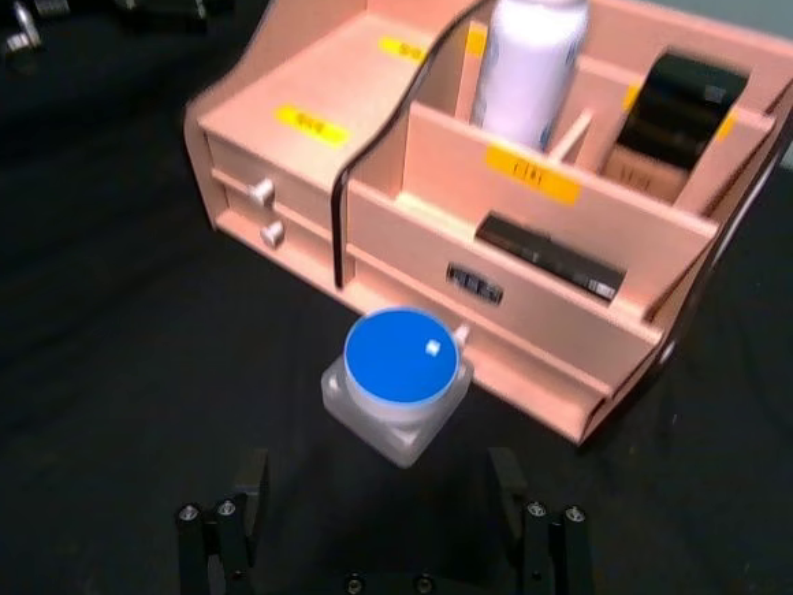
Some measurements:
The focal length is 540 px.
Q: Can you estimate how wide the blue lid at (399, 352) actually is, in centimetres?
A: 5.3
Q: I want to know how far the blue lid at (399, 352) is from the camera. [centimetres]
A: 25.4
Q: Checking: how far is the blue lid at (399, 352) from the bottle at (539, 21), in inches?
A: 6.2
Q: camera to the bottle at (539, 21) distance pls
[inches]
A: 9.1
